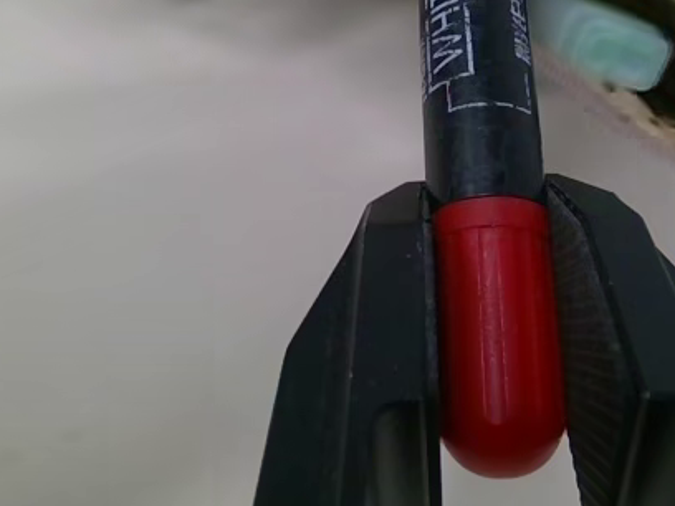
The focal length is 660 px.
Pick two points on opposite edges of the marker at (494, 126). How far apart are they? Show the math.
Actual size ≈ 1.7 cm
Edge pixels: (426, 131), (539, 124)
Apparent size = √((539 − 426)² + (131 − 124)²) = 113 px
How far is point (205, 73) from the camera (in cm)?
18.4
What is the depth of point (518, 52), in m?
0.103
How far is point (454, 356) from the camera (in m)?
0.076
